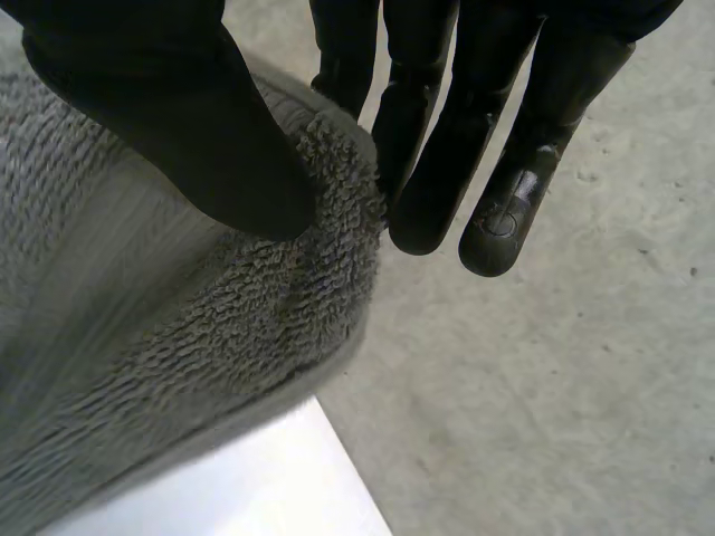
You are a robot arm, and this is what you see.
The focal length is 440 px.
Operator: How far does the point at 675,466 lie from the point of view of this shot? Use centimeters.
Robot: Maybe 58.4 cm.
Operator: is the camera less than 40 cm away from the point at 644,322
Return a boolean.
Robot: false
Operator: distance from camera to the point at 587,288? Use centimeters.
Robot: 63.8 cm, roughly.
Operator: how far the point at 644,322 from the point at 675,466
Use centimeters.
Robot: About 19.4 cm, straight-line.
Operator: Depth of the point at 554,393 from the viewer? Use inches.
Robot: That's 25.4 in.
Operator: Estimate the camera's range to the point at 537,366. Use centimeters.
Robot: Approximately 65.7 cm.
